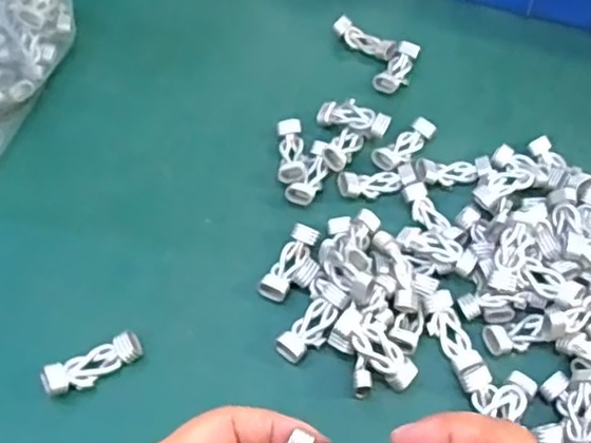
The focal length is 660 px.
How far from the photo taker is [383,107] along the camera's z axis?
0.421 metres

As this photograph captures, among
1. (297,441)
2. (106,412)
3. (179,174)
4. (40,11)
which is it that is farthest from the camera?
(40,11)

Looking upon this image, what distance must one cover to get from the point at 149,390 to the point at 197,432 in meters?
0.088

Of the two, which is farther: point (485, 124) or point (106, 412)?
point (485, 124)

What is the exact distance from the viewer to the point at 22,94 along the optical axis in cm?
42.3

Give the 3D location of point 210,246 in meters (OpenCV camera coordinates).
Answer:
(-0.044, 0.014, 0.365)

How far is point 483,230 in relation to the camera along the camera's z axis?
0.354 meters

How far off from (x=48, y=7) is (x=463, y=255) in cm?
30.0

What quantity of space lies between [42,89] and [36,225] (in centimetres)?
10.0

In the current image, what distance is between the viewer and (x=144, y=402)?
323 mm

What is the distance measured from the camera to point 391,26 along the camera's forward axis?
0.464 m

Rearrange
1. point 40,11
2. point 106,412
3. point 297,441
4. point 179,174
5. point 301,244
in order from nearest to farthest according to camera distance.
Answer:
point 297,441 < point 106,412 < point 301,244 < point 179,174 < point 40,11

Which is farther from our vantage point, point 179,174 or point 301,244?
point 179,174

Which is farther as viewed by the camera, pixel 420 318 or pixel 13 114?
pixel 13 114

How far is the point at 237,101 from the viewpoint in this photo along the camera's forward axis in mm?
429

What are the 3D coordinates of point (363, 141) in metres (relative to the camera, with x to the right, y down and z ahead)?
(0.042, -0.047, 0.399)

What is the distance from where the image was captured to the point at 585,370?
30.0 cm

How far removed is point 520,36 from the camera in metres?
0.456

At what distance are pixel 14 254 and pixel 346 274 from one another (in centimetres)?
17.9

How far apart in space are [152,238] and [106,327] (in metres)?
0.055

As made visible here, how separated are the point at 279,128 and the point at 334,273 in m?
0.109

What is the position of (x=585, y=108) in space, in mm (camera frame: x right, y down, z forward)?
(187, -73, 415)

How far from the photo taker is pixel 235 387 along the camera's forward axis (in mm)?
323
